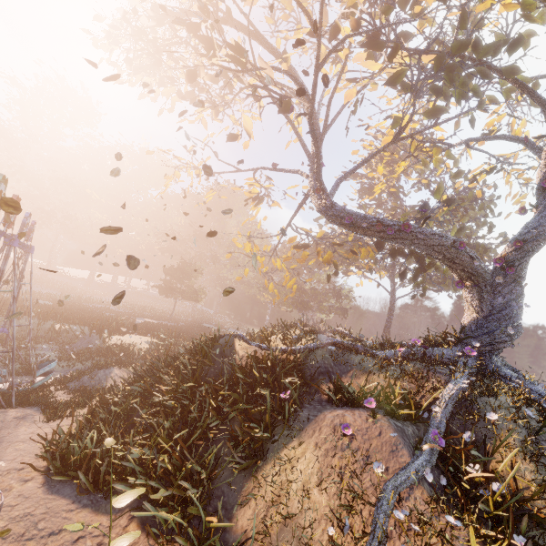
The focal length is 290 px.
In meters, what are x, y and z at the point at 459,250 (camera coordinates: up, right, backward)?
(0.90, 7.64, -12.02)

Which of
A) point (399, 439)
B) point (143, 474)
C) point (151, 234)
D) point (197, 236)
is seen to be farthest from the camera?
point (151, 234)

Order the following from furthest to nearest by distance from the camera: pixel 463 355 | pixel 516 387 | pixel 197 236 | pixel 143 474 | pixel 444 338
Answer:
pixel 197 236 → pixel 444 338 → pixel 463 355 → pixel 516 387 → pixel 143 474

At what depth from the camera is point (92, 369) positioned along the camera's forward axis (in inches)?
609

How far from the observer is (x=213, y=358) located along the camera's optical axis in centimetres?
1036

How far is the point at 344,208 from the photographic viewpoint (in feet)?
43.5

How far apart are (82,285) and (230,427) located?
251 ft

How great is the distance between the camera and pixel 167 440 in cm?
794

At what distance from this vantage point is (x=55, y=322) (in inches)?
867

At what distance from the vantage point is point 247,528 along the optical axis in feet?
20.6

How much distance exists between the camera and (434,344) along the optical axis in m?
11.9

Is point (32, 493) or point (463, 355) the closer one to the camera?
point (32, 493)

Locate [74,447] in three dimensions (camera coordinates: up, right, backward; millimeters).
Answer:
(-5049, -5756, -8361)

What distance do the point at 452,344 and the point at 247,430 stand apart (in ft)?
29.5

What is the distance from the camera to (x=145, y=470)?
289 inches

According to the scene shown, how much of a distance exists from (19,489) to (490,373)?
14.6 metres

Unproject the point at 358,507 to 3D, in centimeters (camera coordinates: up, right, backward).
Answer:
(-438, 159, -543)

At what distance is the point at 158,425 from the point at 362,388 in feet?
20.3

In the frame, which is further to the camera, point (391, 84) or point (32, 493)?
point (391, 84)

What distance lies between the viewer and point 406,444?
6833mm

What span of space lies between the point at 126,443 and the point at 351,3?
675 inches

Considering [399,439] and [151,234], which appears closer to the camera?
[399,439]

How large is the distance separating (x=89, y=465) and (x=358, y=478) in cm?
718
